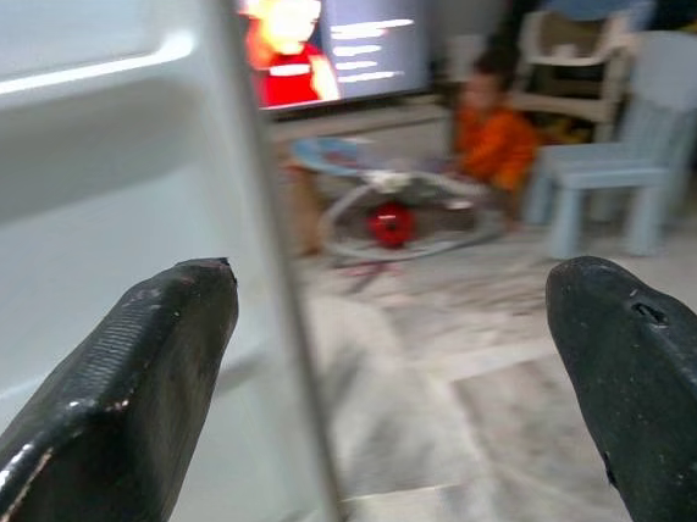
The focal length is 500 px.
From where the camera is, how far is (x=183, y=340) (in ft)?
0.24

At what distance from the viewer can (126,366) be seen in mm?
63

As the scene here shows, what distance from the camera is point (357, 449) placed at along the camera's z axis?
3.280 ft

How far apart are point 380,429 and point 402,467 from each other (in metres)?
0.10

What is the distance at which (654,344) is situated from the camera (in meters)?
0.07

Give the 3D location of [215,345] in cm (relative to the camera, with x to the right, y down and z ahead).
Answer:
(-2.4, 1.5, 9.0)

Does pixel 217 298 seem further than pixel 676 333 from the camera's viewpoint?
Yes

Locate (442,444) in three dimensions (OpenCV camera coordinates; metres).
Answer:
(0.187, 0.365, 0.991)

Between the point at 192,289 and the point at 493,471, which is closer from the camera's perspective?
the point at 192,289

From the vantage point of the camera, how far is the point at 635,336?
7.1cm

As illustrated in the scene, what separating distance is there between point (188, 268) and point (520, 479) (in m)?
0.98

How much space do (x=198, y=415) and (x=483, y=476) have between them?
96.5 cm

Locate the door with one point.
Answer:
(265, 270)

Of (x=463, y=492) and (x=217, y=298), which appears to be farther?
(x=463, y=492)

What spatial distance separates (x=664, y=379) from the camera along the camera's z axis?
6.6 centimetres

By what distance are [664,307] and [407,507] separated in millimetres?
933

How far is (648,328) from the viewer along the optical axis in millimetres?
69

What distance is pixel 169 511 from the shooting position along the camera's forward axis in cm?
7.5
